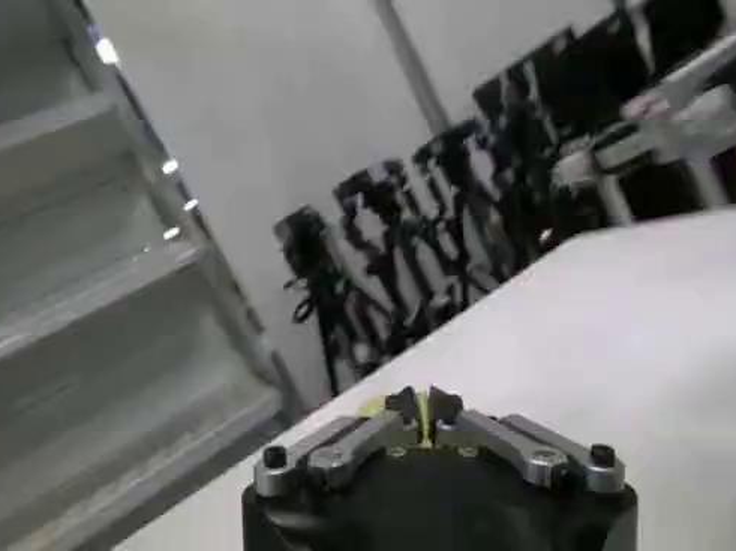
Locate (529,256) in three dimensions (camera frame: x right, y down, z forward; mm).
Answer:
(461, -53, 1386)

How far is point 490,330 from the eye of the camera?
571mm

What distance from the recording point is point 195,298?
4.428 feet

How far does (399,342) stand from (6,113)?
3.724ft

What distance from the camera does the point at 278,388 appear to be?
105.4 centimetres

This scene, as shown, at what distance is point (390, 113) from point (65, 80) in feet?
3.431

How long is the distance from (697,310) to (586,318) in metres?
0.105

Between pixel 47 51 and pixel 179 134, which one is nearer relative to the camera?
pixel 47 51

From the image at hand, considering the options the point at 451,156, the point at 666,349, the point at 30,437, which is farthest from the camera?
the point at 451,156

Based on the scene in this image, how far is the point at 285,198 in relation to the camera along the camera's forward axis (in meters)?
1.683

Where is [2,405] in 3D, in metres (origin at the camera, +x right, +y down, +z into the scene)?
(-0.855, 0.304, 1.190)

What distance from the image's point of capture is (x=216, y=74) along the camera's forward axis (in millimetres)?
1635

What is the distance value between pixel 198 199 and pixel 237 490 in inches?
47.45

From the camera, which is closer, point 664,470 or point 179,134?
point 664,470

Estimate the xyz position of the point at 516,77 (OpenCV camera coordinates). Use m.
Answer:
(0.559, -0.745, 1.833)

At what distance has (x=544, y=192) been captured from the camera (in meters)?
1.499

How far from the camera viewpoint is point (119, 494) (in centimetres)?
94.2

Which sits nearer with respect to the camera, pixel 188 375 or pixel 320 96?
pixel 188 375

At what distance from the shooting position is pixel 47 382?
4.013 feet

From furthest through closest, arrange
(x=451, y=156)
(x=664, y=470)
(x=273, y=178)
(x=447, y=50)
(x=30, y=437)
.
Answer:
1. (x=447, y=50)
2. (x=273, y=178)
3. (x=451, y=156)
4. (x=30, y=437)
5. (x=664, y=470)

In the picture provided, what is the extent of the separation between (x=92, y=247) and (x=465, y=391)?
3.909 ft

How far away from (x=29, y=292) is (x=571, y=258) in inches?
49.67

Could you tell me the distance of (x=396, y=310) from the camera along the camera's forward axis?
1325 millimetres
